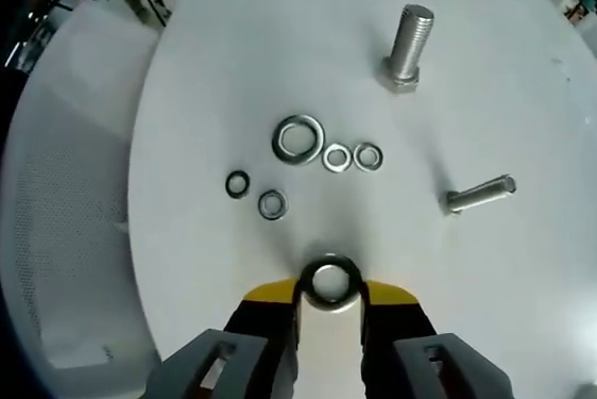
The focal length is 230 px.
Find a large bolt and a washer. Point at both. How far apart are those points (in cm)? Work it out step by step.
Large bolt: at (397, 76), depth ≈ 13.6 cm
Washer: at (301, 120), depth ≈ 14.7 cm
Difference across the image ≈ 7.3 cm
Depth difference = 14.7 - 13.6 = 1.1 cm
Straight-line distance = √(difference across the image² + depth difference²) = √(7.3² + 1.1²) = 7.4 cm
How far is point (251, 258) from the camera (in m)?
0.129
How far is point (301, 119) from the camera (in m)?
0.147
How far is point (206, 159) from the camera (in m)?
0.146
